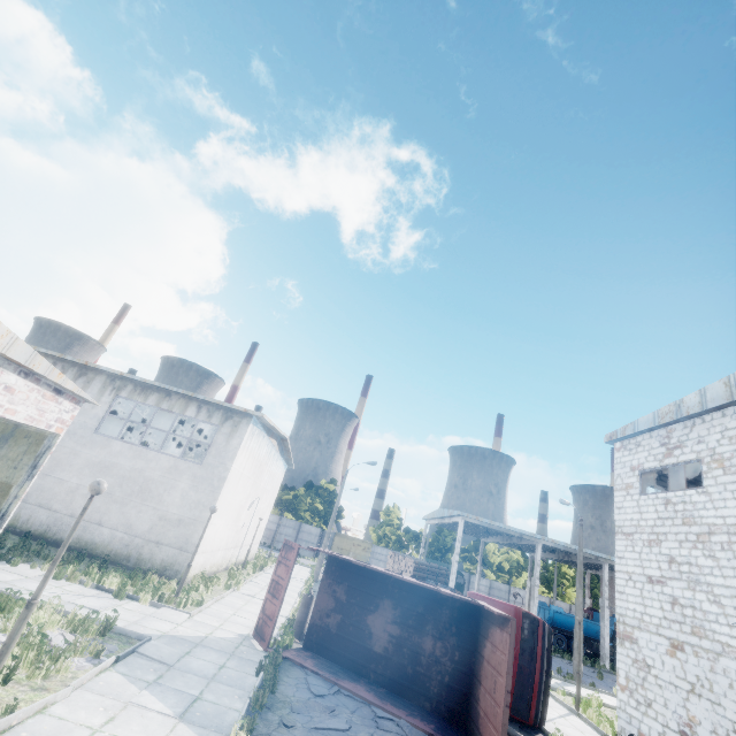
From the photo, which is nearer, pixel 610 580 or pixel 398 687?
pixel 398 687

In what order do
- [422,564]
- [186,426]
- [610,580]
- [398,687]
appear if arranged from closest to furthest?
[398,687]
[186,426]
[422,564]
[610,580]

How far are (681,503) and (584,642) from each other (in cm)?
2737

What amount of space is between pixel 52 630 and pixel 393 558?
29.3m

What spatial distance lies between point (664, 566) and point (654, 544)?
80 centimetres

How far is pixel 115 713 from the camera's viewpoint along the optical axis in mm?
6465

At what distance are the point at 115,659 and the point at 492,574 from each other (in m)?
58.6

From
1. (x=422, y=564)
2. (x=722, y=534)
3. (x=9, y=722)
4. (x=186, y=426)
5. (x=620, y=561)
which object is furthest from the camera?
(x=422, y=564)

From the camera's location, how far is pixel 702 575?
1177 centimetres

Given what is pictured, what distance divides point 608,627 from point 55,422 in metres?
39.9

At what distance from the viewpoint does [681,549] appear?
12.7 meters

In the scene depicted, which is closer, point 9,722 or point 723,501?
point 9,722

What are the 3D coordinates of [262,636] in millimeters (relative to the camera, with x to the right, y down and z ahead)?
(-3331, 8500, 11648)

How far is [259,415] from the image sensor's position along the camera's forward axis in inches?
738

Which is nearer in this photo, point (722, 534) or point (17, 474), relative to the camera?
point (17, 474)

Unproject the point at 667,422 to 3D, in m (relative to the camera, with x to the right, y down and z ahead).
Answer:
(11.79, 2.15, 14.48)

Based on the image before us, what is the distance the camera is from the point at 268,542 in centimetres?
4619

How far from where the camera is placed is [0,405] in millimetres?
7031

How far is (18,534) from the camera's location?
16062 millimetres

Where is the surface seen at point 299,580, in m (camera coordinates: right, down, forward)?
(-5.04, 15.64, 27.12)

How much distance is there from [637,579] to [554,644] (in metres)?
24.0

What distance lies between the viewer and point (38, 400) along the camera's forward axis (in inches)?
307

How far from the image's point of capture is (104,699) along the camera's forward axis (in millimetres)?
6746
